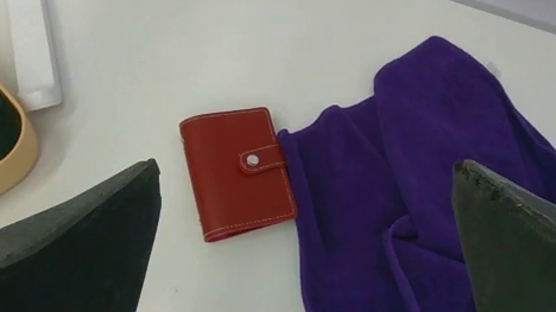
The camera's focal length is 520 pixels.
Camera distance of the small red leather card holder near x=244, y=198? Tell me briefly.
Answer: Roughly 16 inches from the viewpoint.
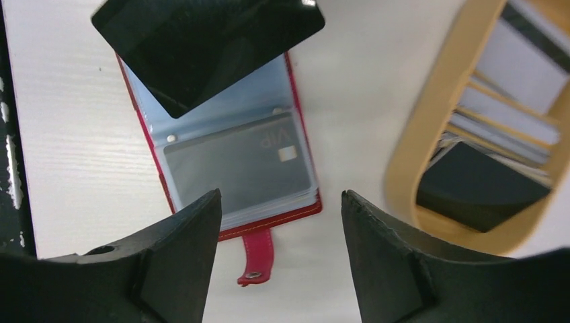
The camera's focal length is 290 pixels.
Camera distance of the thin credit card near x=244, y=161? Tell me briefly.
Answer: Roughly 7 inches from the viewpoint.
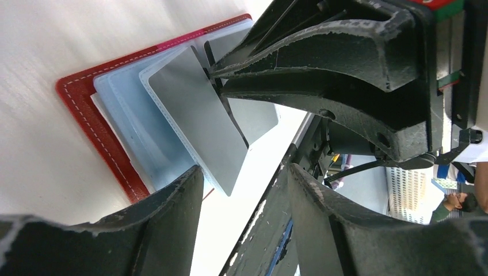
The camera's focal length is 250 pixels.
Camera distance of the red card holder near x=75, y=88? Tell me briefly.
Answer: Roughly 5 inches from the viewpoint.
